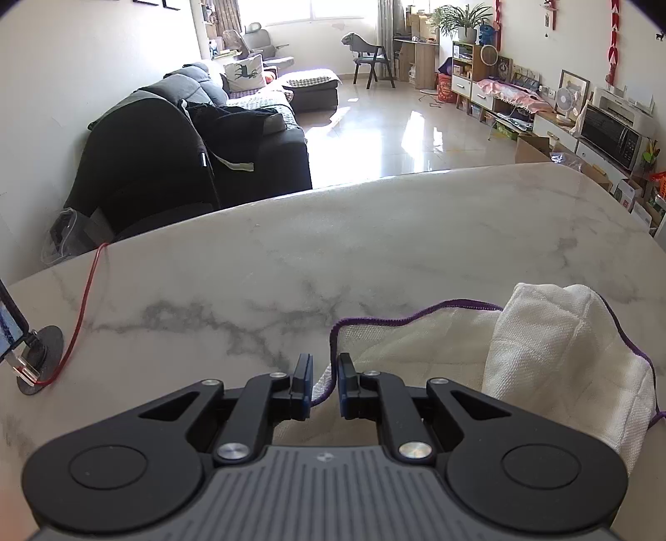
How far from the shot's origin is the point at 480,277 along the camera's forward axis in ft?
0.766

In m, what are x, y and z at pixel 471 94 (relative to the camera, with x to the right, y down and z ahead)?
(1.496, -1.952, 2.445)

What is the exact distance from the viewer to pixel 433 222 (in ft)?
0.932

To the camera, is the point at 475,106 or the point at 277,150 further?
the point at 475,106

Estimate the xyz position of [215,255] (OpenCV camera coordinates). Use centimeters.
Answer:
(-10.4, -2.9, 28.1)

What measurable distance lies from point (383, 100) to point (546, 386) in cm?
372.6

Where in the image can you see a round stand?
(25,354)

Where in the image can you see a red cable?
(87,291)

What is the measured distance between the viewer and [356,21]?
329.7 cm

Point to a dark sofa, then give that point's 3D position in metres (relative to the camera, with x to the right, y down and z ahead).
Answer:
(200,158), at (-0.316, -0.325, 0.696)

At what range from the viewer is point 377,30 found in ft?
10.965

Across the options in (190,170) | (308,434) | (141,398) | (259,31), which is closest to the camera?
(308,434)

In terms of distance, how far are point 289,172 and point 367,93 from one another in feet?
10.544

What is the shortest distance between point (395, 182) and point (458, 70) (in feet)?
11.141

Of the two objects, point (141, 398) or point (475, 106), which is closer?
point (141, 398)

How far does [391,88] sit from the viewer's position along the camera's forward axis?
349.4 centimetres

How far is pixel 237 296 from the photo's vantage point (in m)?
0.244

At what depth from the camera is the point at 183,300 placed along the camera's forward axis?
0.808 feet

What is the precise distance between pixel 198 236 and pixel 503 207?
33.5cm

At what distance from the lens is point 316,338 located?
8.32 inches
